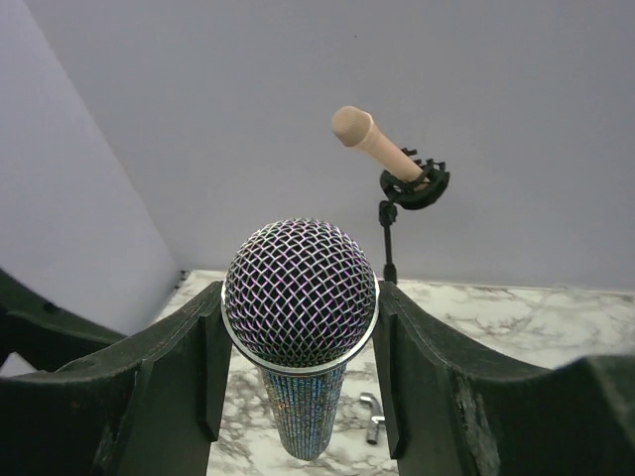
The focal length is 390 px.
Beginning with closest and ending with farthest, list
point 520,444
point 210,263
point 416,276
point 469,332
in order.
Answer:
1. point 520,444
2. point 469,332
3. point 416,276
4. point 210,263

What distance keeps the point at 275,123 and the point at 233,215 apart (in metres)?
0.262

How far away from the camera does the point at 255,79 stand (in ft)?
2.193

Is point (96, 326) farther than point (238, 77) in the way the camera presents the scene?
No

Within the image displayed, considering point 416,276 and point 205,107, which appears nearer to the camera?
point 205,107

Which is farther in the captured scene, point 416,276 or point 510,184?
point 416,276

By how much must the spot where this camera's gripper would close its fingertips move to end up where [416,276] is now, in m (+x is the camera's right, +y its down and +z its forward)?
(0.215, 0.059, 0.701)

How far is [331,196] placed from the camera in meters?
0.780

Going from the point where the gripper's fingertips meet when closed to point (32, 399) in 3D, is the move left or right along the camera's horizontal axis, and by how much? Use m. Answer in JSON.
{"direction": "left", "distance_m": 0.027}

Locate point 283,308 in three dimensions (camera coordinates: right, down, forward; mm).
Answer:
(-10, 19, 107)

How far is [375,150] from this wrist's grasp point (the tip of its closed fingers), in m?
0.385

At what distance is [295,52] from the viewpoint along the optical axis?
622 mm

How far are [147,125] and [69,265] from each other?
1.039ft

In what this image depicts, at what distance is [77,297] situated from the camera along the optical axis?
2.531 feet

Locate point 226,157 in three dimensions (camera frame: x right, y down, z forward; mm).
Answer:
(-189, -168, 788)

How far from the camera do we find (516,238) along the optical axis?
72.4 cm

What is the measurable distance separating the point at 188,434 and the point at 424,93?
0.617 meters

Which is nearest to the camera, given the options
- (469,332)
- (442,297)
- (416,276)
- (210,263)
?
(469,332)

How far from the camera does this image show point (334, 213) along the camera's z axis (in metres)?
0.806

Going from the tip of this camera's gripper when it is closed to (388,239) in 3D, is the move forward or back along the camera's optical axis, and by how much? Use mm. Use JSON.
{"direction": "forward", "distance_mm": 488}

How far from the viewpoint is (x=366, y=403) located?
24.86 inches

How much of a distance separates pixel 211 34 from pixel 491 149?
0.498 meters

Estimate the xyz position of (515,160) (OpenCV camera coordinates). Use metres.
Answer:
(0.320, -0.131, 0.634)

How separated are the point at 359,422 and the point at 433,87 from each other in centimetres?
54.1

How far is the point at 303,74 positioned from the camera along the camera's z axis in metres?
0.641

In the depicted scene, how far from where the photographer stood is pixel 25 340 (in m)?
0.189

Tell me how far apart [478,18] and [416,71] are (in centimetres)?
10.6
